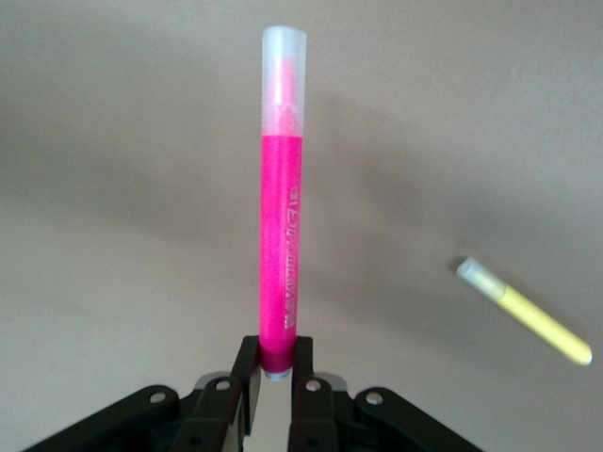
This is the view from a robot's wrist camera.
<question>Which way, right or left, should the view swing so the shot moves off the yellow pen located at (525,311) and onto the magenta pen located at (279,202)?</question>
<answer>Left</answer>
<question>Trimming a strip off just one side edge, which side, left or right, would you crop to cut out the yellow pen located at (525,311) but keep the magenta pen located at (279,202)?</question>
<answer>Right</answer>
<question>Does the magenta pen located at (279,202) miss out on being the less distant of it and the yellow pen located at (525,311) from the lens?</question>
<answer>No</answer>
